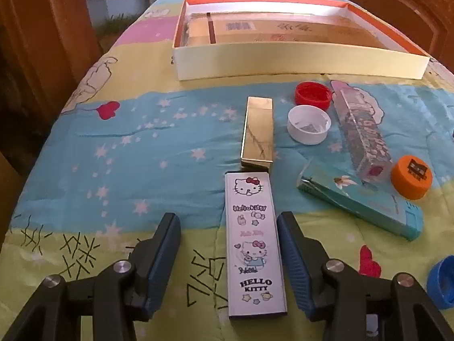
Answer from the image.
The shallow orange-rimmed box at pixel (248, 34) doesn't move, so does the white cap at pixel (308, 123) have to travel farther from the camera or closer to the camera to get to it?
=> farther
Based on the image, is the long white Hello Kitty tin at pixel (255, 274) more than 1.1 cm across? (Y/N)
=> Y
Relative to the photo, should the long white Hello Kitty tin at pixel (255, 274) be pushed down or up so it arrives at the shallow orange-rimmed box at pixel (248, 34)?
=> up
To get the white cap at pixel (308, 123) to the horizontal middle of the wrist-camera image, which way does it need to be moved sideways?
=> left
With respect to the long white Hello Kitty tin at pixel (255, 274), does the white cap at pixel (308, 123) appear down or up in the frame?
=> up
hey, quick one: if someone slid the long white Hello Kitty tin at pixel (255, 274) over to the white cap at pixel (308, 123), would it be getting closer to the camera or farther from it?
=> farther
